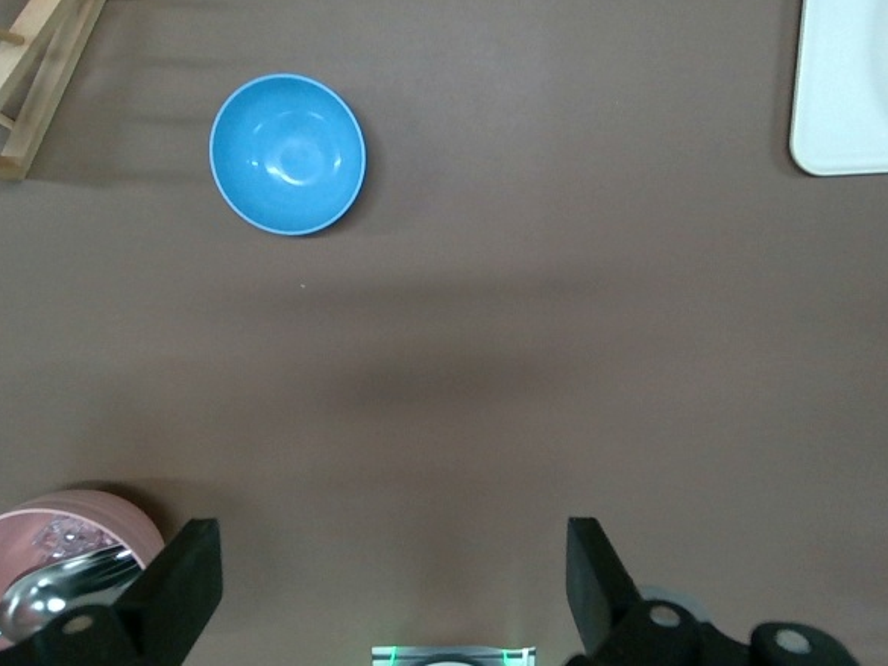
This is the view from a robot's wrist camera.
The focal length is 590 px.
**Question:** fingers to the blue bowl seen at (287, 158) how far
Roughly is fine.
**Answer:** approx. 44 centimetres

